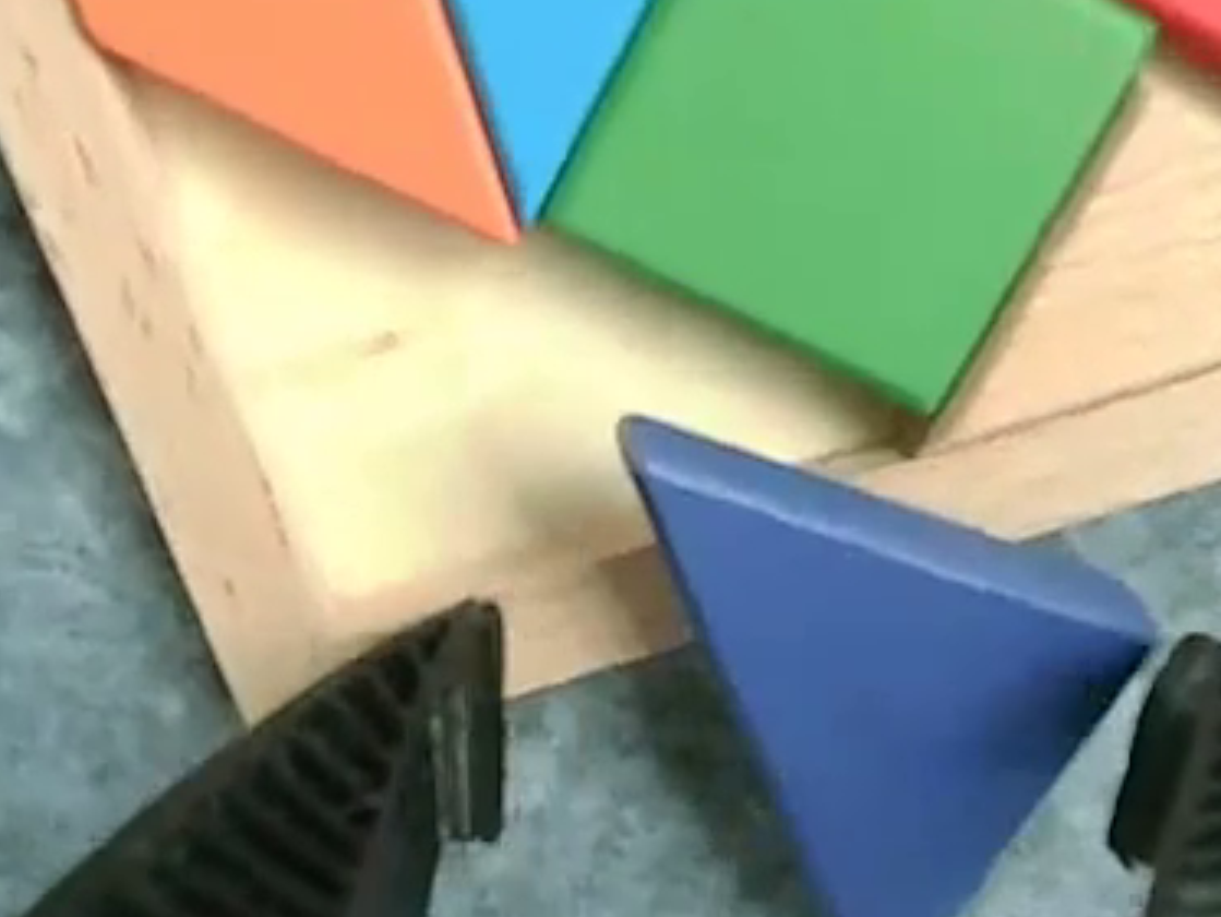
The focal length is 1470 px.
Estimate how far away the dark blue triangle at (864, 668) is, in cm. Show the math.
True size ≈ 3.1 cm
Edge pixels: (740, 723), (1093, 567)
Size in pixels = √((1093 − 740)² + (723 − 567)²) = 386 px
Depth = focal length × true size ÷ size in pixels = 1470 × 3.1 ÷ 386 = 11.8 cm
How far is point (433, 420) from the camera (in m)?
0.122
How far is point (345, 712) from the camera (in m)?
0.105
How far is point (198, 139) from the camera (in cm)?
11.5
